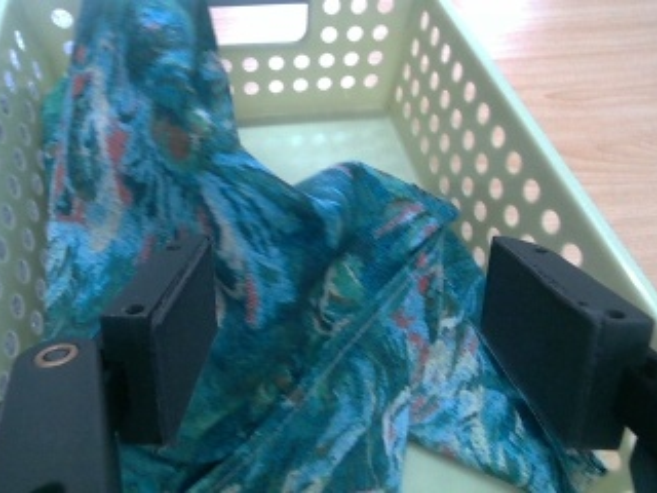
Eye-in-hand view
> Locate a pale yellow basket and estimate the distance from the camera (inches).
(532,206), 7 inches
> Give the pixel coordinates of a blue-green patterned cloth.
(327,298)
